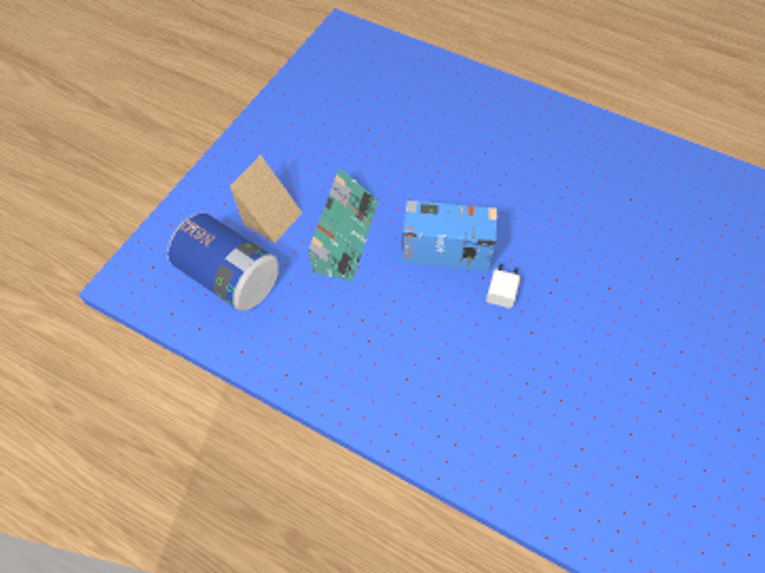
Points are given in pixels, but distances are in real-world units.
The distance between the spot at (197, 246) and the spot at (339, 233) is 17 cm.
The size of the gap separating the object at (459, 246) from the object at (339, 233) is 5 cm.
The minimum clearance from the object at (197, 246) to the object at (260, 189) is 3 cm.
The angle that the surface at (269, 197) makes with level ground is 58 degrees.
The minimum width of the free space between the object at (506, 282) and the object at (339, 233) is 16 cm.
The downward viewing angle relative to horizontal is 61 degrees.
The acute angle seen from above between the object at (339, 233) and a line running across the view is 75 degrees.
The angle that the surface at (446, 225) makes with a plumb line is 89 degrees.
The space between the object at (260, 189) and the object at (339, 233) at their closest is 4 cm.
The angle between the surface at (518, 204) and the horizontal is 0 degrees.
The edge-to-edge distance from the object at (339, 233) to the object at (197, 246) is 4 cm.
